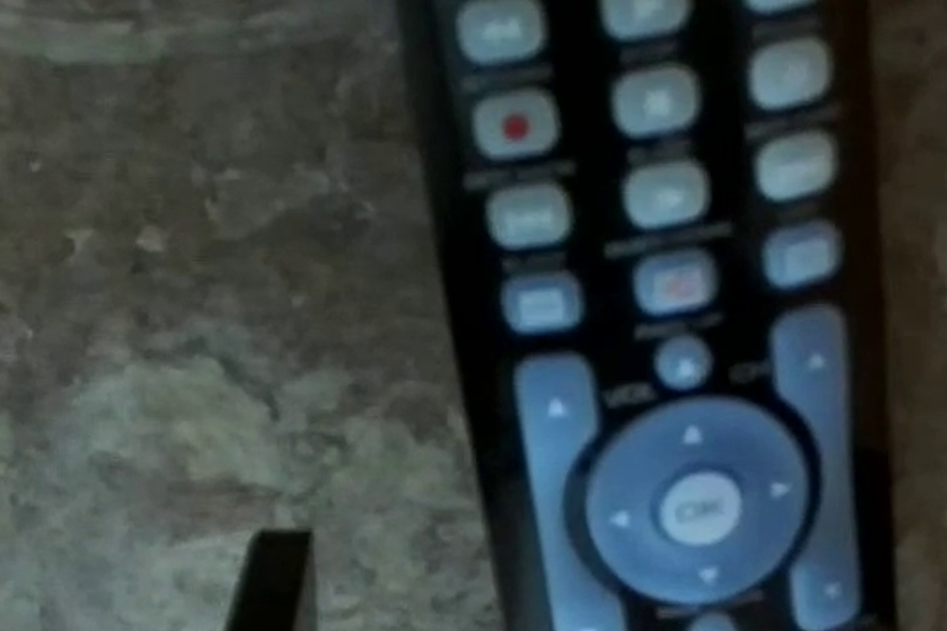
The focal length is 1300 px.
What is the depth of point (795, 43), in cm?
12.7
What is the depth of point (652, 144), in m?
0.130
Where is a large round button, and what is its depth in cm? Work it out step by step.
Location: (699, 487)
Edge pixels: (592, 541), (806, 459)
Apparent size = √((806 - 592)² + (541 - 459)²) = 229 px
Physical size ≈ 2.5 cm
Depth = focal length · physical size / apparent size = 1300 · 2.5 / 229 = 14.2 cm
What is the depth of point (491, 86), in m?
0.127
